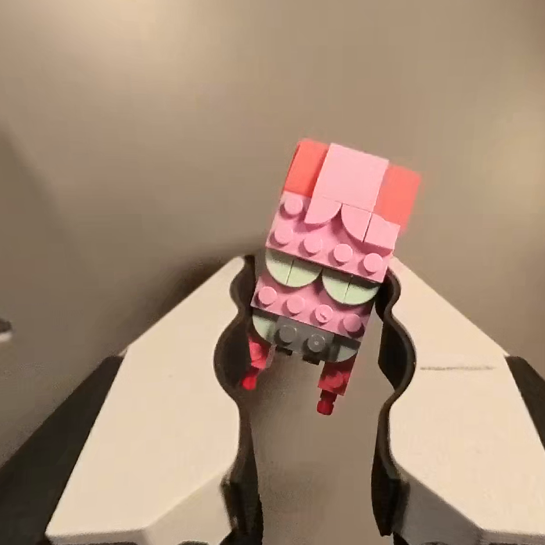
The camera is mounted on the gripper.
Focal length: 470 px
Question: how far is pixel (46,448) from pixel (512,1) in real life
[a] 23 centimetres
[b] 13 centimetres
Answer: a

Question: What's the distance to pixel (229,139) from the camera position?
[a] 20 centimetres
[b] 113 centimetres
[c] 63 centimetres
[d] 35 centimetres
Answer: a

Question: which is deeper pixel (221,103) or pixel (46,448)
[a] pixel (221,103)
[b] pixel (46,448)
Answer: a

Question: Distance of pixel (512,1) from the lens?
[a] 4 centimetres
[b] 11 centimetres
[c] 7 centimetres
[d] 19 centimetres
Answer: d

